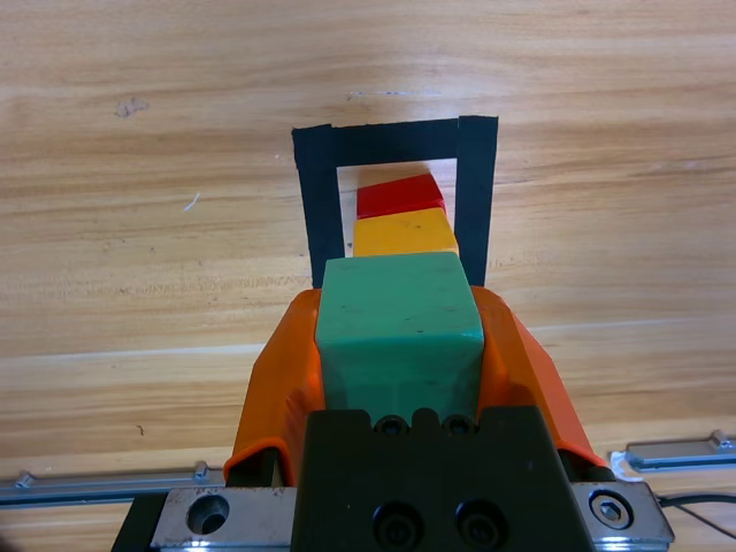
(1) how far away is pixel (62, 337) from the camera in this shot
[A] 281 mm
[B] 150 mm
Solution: [A]
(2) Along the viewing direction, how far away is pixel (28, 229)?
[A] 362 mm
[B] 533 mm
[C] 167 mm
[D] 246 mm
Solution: [D]
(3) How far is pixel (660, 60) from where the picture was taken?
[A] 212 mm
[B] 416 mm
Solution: [A]
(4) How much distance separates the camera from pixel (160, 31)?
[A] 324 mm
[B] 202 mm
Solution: [B]
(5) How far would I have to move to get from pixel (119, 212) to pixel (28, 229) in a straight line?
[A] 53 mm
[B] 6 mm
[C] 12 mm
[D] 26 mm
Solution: [A]
